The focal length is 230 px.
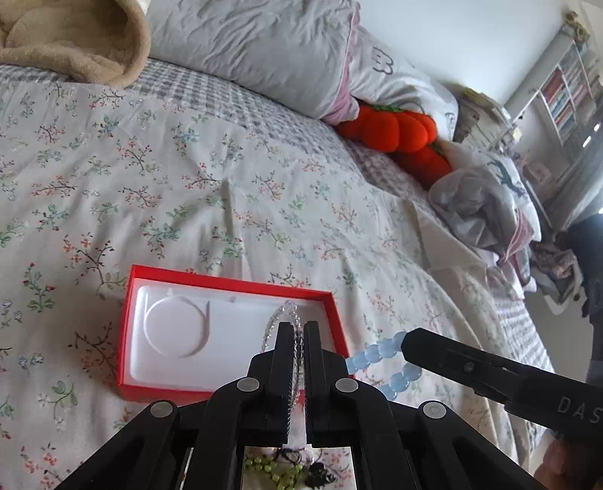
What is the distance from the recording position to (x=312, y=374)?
0.083 m

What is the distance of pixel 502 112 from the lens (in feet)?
2.958

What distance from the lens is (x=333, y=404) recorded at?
7.2 cm

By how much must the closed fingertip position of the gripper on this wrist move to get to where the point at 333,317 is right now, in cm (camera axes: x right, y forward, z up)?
(2.9, 12.1, -2.4)

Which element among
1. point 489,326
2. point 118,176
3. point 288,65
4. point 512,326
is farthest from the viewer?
point 288,65

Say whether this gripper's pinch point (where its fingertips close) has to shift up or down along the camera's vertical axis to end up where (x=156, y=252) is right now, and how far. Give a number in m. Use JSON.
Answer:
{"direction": "up", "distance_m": 0.036}

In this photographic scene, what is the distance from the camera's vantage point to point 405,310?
409 mm

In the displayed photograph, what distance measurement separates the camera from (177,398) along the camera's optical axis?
154 millimetres

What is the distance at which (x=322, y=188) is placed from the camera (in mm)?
503

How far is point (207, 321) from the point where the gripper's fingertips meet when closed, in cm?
11.2

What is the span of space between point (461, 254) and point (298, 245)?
40.3 cm

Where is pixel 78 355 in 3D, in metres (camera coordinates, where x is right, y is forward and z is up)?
(-0.177, 0.153, -0.080)

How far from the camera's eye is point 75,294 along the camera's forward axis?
0.178 meters

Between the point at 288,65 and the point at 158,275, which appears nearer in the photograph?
the point at 158,275

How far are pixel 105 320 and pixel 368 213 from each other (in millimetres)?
490

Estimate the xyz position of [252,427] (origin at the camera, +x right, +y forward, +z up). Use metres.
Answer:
(-0.014, 0.064, -0.047)

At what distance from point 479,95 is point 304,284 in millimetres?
1301

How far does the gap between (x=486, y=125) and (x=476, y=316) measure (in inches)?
40.75

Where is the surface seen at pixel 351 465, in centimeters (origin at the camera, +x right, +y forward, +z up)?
(4.7, 20.6, -20.5)

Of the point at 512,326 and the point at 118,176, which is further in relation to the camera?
the point at 512,326

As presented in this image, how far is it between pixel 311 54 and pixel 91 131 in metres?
0.551

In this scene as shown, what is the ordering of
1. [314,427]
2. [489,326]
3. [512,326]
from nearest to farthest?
[314,427] < [489,326] < [512,326]

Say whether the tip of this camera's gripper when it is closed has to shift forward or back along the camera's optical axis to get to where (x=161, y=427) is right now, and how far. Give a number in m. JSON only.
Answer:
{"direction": "back", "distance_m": 0.074}

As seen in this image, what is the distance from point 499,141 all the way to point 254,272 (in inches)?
60.25

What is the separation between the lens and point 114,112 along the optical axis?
314 millimetres

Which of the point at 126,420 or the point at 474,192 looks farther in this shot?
the point at 474,192

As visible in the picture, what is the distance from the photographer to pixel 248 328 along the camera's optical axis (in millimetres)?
221
